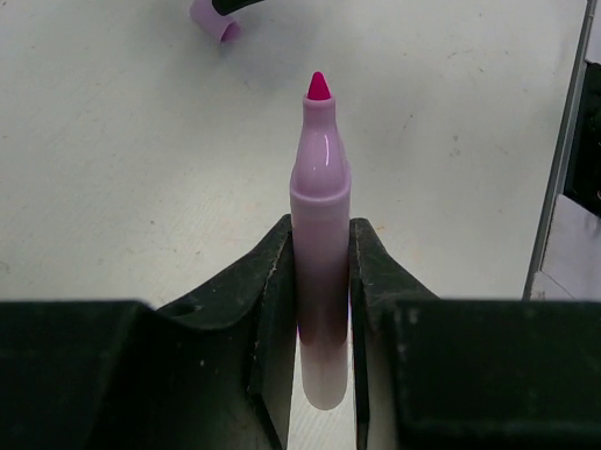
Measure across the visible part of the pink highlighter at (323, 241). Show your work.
True size ≈ 1.4 cm
Edge pixels: (292, 241), (347, 241)
Size in the image = 347 − 292 = 55 px
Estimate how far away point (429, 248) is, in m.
0.385
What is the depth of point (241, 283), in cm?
9.1
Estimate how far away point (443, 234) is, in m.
0.395
